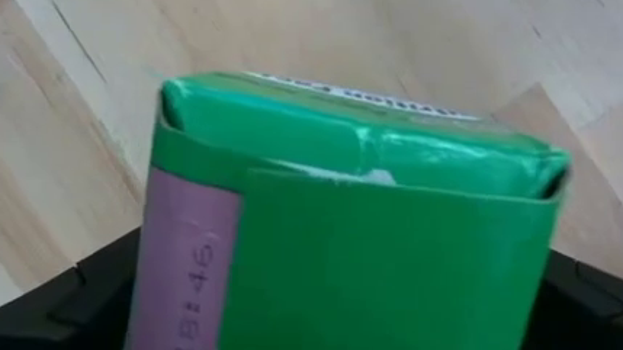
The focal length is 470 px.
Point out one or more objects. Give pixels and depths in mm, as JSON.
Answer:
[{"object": "green box", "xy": [352, 253], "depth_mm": 55}]

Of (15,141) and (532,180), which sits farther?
(15,141)

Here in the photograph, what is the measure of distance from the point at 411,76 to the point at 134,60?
0.10 meters

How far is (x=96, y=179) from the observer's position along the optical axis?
0.18 m

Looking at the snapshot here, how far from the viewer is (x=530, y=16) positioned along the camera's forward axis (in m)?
0.16

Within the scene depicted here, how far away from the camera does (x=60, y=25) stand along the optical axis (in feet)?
0.56

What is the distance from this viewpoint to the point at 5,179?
0.18 meters

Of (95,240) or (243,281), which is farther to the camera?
(95,240)

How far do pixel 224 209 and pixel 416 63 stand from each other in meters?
0.12

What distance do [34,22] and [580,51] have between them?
7.62 inches

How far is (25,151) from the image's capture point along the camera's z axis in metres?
0.18

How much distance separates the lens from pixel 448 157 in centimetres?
5.5

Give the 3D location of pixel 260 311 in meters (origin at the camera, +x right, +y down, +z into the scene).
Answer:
(-0.006, 0.016, 0.056)

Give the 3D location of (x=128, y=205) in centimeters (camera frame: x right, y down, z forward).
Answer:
(-7.0, 1.2, 17.7)

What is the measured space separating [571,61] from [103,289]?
154 mm

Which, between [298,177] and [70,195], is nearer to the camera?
[298,177]

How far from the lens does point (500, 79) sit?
15.9 centimetres

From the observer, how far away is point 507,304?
59 mm
